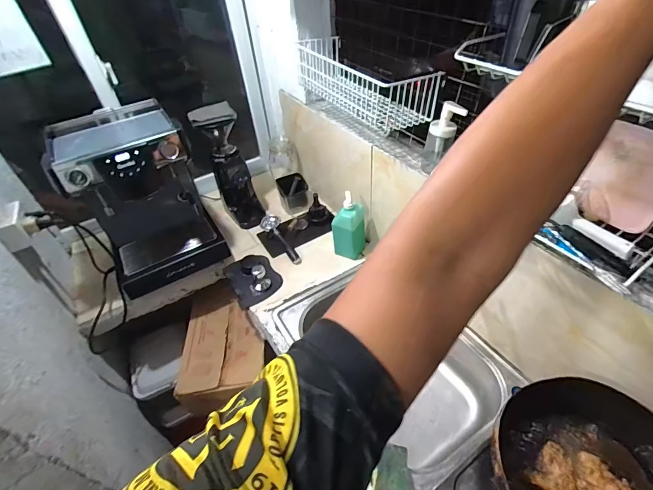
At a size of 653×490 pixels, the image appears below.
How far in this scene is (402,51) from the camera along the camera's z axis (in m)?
0.887

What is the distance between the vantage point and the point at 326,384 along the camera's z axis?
170 millimetres

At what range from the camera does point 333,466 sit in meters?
0.155

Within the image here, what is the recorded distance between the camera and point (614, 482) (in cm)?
53.0

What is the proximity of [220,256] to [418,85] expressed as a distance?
827 millimetres

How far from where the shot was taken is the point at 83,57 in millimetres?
1213

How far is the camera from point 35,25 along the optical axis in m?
1.138

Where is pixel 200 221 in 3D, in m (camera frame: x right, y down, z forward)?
(-0.448, -0.084, 1.221)

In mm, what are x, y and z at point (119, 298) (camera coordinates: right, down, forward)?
(-682, 176, 1130)

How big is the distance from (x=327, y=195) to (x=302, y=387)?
126.7 centimetres

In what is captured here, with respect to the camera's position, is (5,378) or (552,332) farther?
(552,332)

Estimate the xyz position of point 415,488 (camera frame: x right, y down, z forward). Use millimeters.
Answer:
(174, 481, 679)

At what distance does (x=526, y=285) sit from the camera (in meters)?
0.732

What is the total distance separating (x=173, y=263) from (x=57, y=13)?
94.7cm

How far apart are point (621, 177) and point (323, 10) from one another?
3.203 feet

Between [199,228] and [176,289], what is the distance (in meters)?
0.228

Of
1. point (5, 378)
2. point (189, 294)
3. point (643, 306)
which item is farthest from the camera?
point (189, 294)

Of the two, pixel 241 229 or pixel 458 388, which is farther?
pixel 241 229

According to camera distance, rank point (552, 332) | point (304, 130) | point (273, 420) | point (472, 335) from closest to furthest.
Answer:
1. point (273, 420)
2. point (552, 332)
3. point (472, 335)
4. point (304, 130)

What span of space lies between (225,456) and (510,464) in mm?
598

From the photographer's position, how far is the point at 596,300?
0.600 metres

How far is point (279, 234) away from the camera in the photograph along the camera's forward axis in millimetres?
1294

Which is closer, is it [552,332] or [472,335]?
[552,332]
